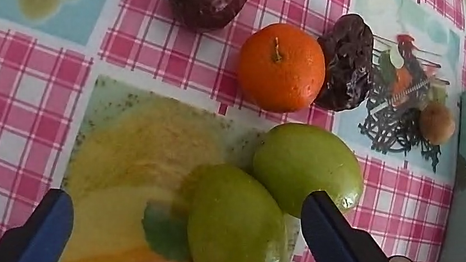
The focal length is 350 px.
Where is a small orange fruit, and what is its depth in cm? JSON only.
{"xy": [280, 61], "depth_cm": 13.6}
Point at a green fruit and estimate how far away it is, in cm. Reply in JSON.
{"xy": [299, 160], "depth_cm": 13.0}
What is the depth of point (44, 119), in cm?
13.9
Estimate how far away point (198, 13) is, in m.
0.139
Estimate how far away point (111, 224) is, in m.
0.137
